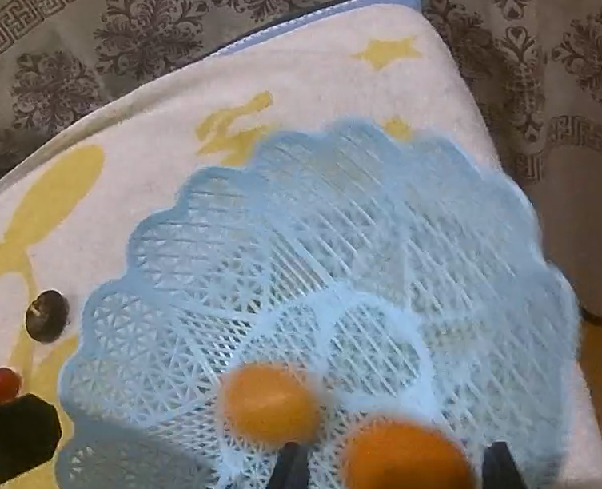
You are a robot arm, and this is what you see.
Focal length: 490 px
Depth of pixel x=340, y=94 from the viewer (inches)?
12.9 inches.
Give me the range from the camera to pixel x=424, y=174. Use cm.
20.0 centimeters.
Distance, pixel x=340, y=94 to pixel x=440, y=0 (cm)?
27.1 centimeters.
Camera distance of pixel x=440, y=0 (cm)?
49.3 centimeters.
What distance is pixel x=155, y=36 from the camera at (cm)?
51.5 centimeters.
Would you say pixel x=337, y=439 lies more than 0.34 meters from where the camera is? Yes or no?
No.
